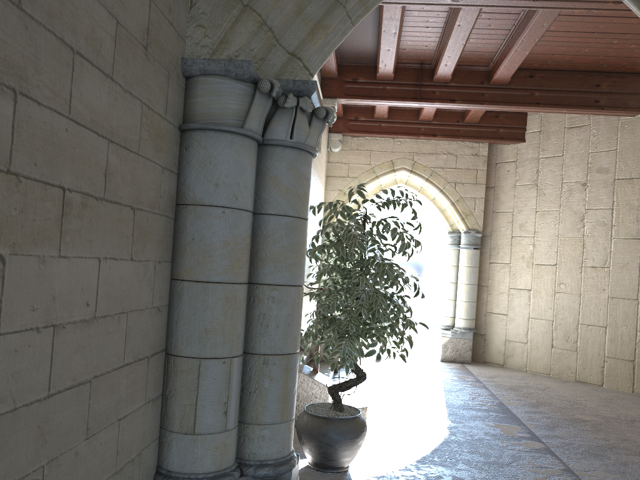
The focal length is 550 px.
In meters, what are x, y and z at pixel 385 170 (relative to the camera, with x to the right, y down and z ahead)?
(0.89, -1.29, 7.45)

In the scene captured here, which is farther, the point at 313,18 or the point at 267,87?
the point at 313,18

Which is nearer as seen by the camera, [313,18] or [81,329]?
[81,329]

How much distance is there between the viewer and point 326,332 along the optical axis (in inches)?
122

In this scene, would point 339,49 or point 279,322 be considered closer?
point 279,322

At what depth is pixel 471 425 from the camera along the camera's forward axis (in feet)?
13.9

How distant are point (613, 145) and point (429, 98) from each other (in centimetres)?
231

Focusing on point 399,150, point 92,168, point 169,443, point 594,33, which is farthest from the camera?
point 399,150

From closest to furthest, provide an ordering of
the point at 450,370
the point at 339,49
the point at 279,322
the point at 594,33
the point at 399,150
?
the point at 279,322 < the point at 594,33 < the point at 339,49 < the point at 450,370 < the point at 399,150

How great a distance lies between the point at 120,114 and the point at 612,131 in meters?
6.45

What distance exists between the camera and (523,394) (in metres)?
5.56

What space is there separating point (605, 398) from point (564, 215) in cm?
225

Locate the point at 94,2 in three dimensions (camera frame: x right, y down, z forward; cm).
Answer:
(-47, -55, 116)

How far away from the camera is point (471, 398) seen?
5213mm

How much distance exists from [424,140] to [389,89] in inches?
67.3

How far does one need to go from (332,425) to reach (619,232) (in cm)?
481

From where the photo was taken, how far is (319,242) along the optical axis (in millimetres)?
7177

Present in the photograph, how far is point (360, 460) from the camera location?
10.8 feet

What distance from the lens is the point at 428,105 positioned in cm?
589

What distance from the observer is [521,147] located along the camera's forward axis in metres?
7.21

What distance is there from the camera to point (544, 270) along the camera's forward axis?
6881 mm

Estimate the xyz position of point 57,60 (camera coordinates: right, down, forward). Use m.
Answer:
(-0.49, -0.39, 1.04)

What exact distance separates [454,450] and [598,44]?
3.90 m
